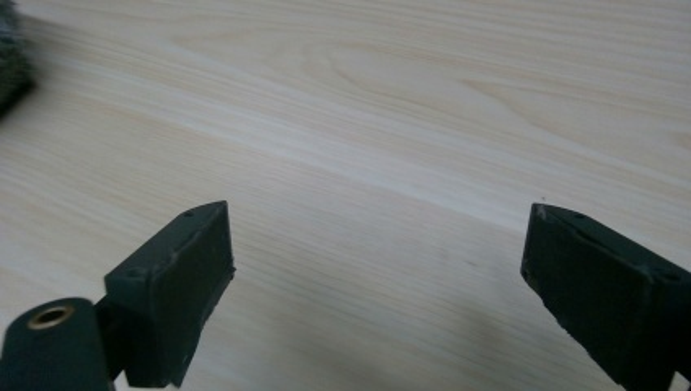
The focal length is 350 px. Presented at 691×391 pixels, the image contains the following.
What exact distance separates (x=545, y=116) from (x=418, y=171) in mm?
65

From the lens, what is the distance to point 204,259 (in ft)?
0.247

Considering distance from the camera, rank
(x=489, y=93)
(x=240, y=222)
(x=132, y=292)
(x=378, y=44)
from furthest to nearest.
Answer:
(x=378, y=44) > (x=489, y=93) > (x=240, y=222) > (x=132, y=292)

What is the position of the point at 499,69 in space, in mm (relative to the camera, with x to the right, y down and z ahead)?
(76, -62, 172)

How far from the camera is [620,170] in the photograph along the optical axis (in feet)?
0.461

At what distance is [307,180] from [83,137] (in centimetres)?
10.9

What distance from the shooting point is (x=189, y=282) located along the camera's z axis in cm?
7.0

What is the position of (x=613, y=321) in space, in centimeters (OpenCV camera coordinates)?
(5.2, 2.4, 6.7)

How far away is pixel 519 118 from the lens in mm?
156

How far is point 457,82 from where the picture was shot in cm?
16.9

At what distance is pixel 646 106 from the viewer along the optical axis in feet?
0.512

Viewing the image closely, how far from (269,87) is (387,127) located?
0.062 m

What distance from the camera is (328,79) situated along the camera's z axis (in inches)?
6.84

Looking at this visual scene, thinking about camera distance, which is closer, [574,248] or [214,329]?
[574,248]

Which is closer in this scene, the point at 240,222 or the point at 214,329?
the point at 214,329

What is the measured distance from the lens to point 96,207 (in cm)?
14.3

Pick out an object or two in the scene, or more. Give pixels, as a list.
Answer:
- cloth (12, 57)
